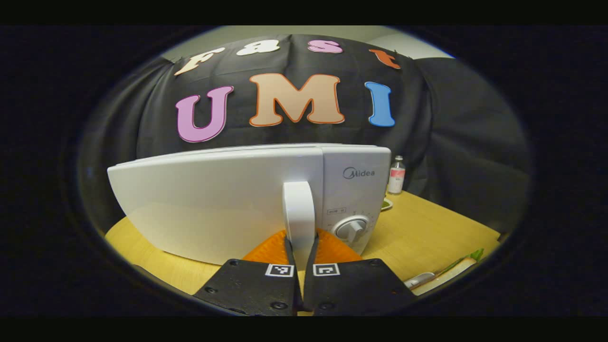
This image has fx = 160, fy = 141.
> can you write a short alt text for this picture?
a fisheye view of a gripper with orange fingertips reaching toward the handle of a white microwave on a table.
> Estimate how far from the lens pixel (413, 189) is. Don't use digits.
Sixty-six centimetres.
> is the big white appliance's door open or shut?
the door looks shut.
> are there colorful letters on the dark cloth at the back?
yes, there are several
